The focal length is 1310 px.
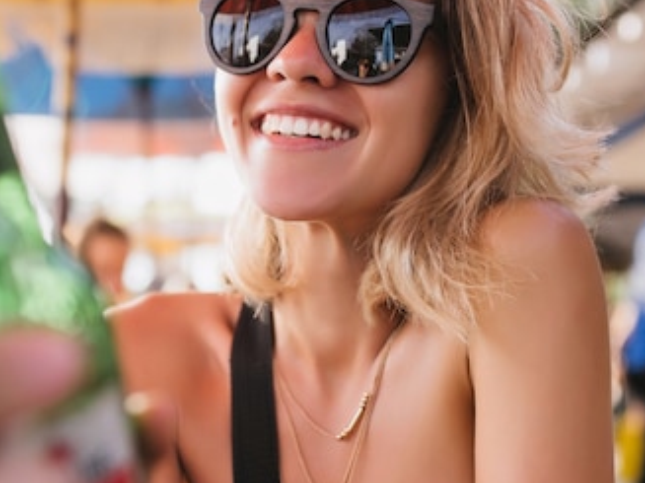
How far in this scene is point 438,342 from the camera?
1.44 m

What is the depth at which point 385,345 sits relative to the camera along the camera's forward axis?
1.51 meters

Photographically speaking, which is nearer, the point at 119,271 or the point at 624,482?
the point at 119,271

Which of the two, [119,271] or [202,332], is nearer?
[202,332]

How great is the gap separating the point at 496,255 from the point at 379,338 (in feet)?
0.64

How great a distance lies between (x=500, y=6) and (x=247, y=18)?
305 millimetres

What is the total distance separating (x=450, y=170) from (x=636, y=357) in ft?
15.2

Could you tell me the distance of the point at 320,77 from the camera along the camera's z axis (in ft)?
4.50

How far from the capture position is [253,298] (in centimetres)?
160

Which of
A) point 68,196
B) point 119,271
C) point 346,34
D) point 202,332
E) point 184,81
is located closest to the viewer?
point 346,34

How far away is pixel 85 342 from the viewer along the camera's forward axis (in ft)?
1.42

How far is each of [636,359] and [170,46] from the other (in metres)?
2.81

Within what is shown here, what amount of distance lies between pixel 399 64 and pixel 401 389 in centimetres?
36

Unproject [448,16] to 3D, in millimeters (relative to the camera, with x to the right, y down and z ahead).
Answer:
(143, -256, 1484)

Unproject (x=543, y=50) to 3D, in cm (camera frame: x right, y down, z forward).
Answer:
(27, -23, 159)

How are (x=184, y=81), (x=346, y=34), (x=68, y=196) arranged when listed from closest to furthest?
(x=346, y=34) → (x=68, y=196) → (x=184, y=81)

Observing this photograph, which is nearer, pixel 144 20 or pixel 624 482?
pixel 144 20

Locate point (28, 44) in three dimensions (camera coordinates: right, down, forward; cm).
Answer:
(-83, -56, 365)

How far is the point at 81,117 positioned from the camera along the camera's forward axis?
5875mm

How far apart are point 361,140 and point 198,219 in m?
12.4

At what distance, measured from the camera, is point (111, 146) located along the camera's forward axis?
646cm

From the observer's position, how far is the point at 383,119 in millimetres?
1378

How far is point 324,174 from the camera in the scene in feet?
4.38
